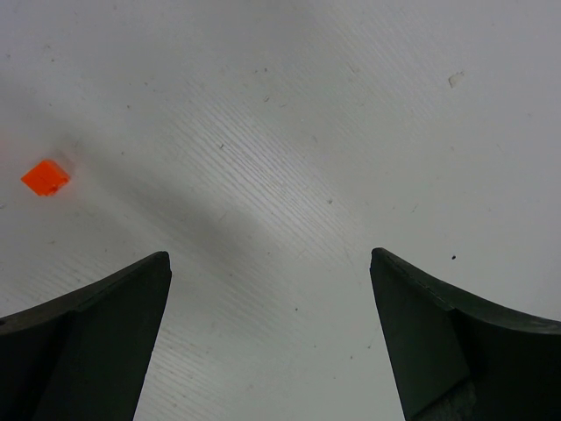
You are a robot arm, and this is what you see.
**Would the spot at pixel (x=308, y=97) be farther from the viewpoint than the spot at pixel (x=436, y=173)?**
No

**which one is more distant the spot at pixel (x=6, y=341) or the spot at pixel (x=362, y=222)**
spot at pixel (x=362, y=222)

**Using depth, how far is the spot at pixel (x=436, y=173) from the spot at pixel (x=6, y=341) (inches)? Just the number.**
11.3

